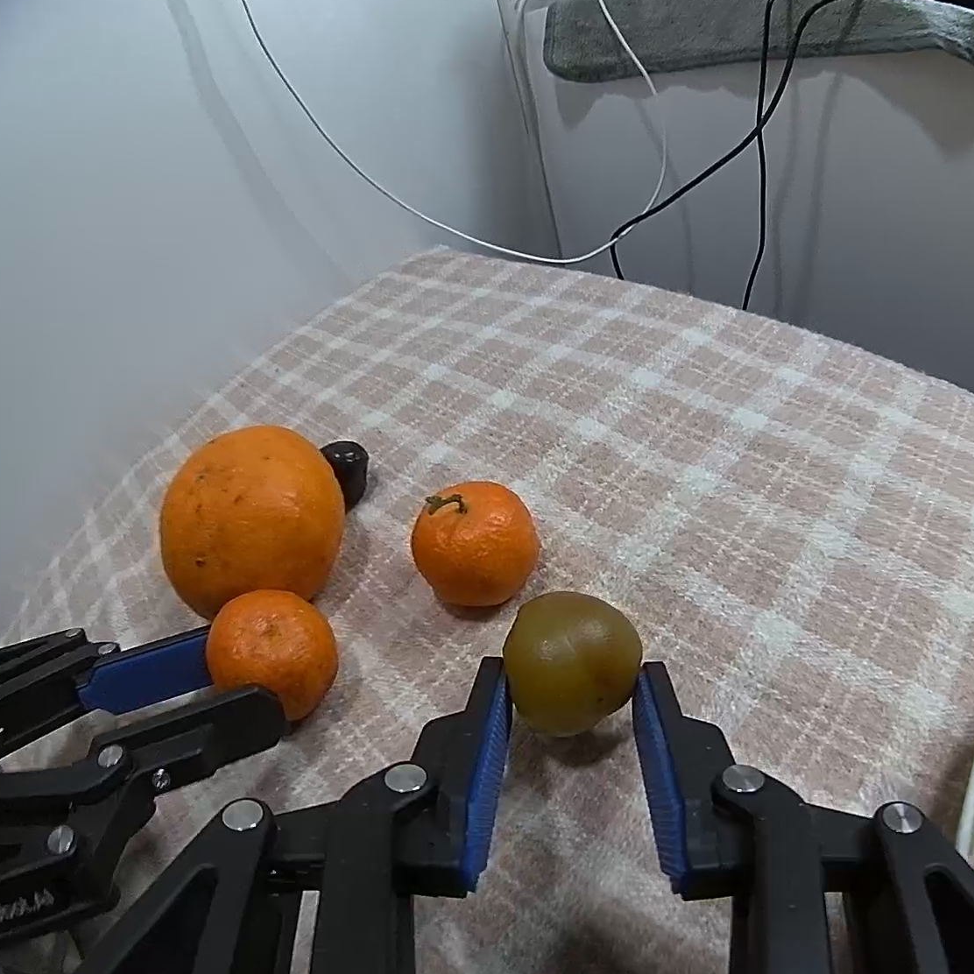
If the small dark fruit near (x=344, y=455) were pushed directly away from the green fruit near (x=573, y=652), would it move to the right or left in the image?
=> left
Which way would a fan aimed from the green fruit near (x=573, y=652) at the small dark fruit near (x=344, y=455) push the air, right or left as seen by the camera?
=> left
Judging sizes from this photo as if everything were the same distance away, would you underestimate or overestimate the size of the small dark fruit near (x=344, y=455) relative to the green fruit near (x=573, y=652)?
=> underestimate
